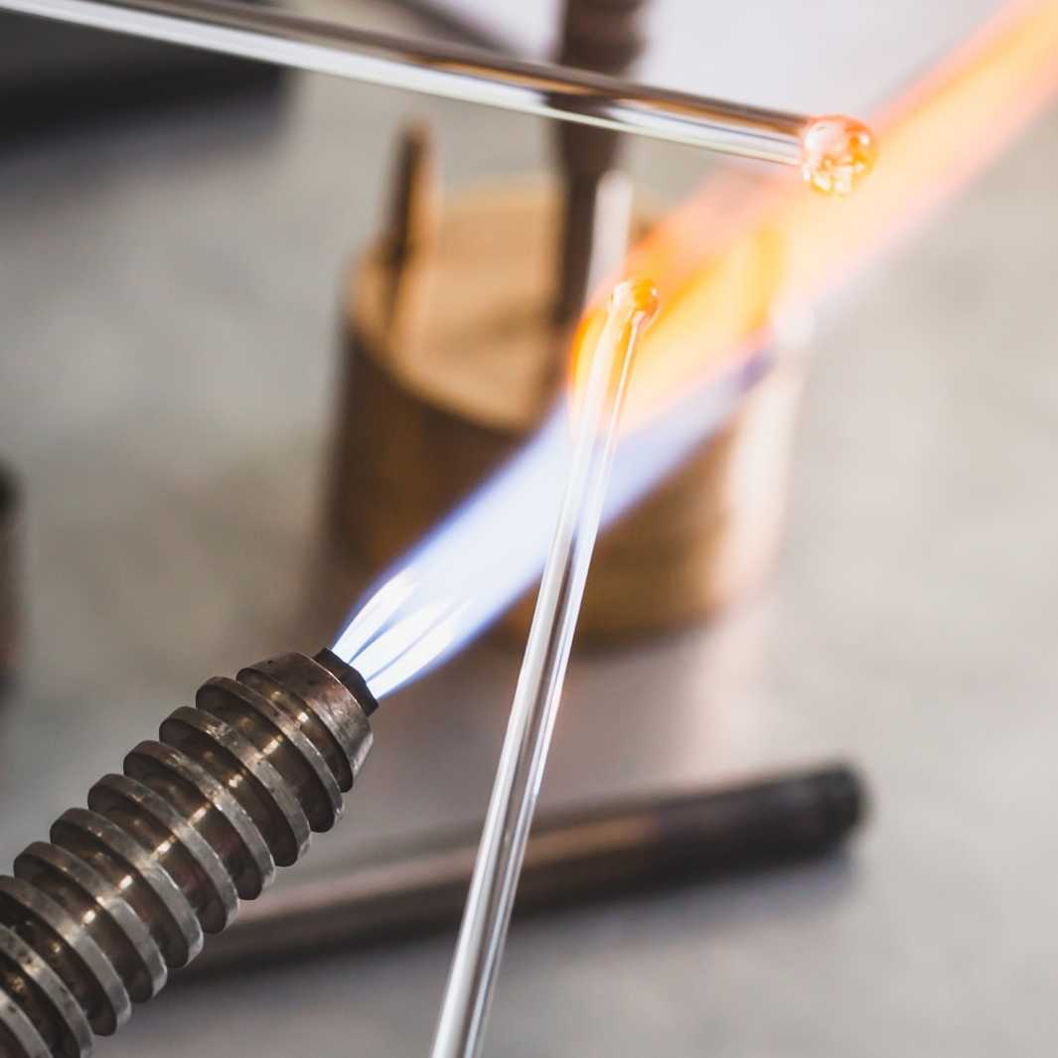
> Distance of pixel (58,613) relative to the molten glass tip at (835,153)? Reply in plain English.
Just about 306 millimetres.
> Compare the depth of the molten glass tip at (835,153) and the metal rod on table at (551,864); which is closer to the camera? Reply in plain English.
The molten glass tip is closer to the camera.
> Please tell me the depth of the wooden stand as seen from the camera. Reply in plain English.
Roughly 576 millimetres from the viewpoint.
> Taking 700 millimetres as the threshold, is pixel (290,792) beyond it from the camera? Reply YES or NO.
NO.
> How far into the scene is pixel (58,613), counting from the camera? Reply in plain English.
Roughly 584 millimetres from the viewpoint.
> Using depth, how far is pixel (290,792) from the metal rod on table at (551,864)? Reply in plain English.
It comes to 207 millimetres.
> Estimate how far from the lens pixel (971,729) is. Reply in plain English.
Roughly 573 millimetres.
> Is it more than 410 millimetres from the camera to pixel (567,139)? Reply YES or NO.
YES.
